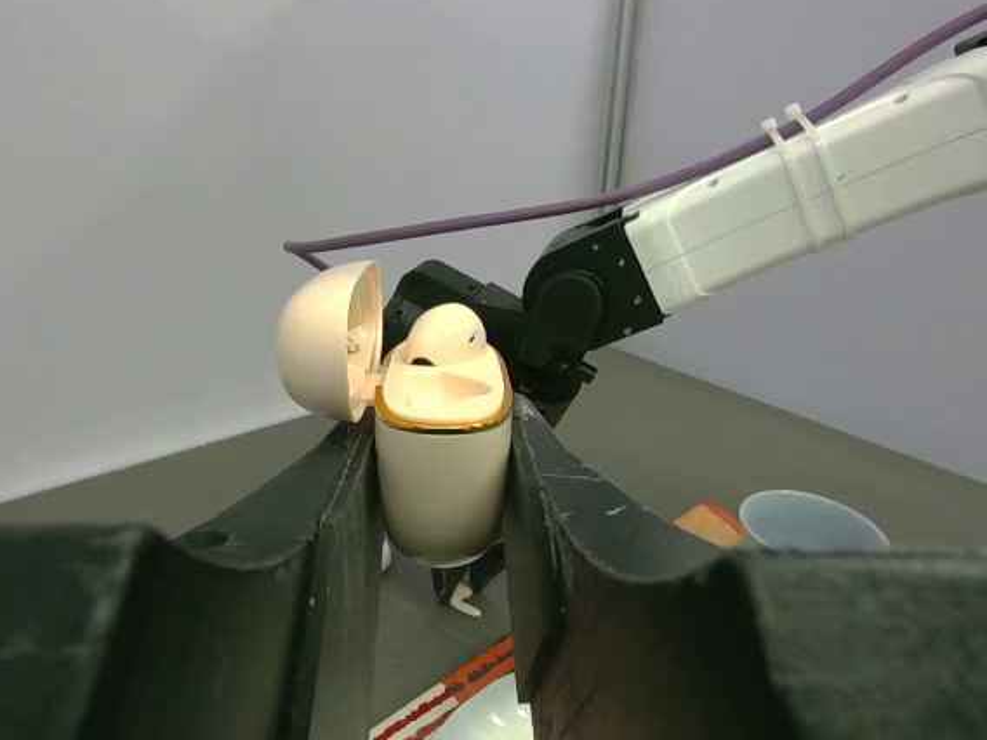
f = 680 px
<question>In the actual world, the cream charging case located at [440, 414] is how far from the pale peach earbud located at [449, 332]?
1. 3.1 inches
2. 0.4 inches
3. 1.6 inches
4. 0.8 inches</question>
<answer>4</answer>
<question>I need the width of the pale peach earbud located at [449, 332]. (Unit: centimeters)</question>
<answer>1.5 centimeters</answer>
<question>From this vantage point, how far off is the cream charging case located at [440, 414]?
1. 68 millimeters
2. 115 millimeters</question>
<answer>2</answer>
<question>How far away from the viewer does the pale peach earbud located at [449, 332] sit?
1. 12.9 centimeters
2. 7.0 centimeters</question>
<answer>1</answer>
